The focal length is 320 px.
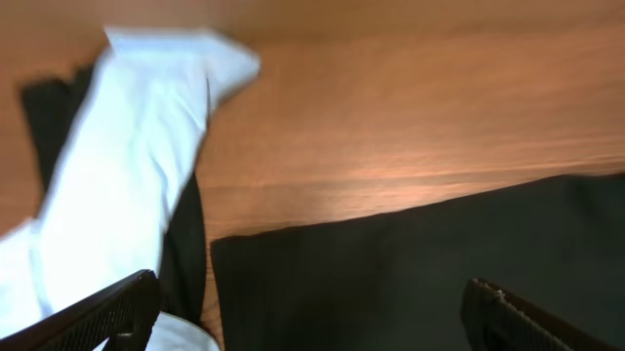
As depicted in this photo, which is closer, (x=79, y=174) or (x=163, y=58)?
(x=79, y=174)

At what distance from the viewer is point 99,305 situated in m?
0.070

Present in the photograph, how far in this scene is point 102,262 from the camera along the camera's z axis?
0.899 feet

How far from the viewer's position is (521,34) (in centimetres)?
33.1

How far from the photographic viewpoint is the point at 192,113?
0.306 m

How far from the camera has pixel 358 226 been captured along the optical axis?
0.966ft

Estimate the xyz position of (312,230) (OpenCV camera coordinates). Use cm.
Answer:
(-0.2, 5.0, 29.6)

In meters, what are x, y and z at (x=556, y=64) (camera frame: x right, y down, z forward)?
(0.248, -0.115, 0.321)

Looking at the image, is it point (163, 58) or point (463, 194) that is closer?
point (463, 194)

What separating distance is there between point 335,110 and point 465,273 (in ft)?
0.639

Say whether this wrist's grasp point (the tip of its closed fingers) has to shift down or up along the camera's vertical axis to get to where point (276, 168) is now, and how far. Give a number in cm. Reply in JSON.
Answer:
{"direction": "up", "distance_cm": 4.2}

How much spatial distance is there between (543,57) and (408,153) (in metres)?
0.178

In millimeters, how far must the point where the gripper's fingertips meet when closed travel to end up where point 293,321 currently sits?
205

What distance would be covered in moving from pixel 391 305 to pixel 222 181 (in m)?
0.194

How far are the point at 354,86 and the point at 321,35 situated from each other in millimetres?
67

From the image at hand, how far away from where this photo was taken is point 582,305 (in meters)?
0.270

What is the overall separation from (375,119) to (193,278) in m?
0.228

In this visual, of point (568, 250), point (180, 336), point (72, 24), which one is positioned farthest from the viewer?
point (72, 24)

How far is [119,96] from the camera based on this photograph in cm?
31.0

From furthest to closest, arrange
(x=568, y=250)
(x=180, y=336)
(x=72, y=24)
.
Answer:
1. (x=72, y=24)
2. (x=568, y=250)
3. (x=180, y=336)

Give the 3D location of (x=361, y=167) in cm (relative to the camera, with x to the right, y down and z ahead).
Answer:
(4.6, -0.9, 30.8)

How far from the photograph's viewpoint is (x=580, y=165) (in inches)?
11.71

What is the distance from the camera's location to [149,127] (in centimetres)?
30.1

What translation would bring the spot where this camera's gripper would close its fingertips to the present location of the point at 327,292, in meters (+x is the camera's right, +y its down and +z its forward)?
(0.013, 0.069, 0.186)

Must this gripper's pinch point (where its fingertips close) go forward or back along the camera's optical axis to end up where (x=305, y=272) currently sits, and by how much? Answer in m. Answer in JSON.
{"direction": "forward", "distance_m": 0.191}

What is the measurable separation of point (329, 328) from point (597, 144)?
30.6 cm
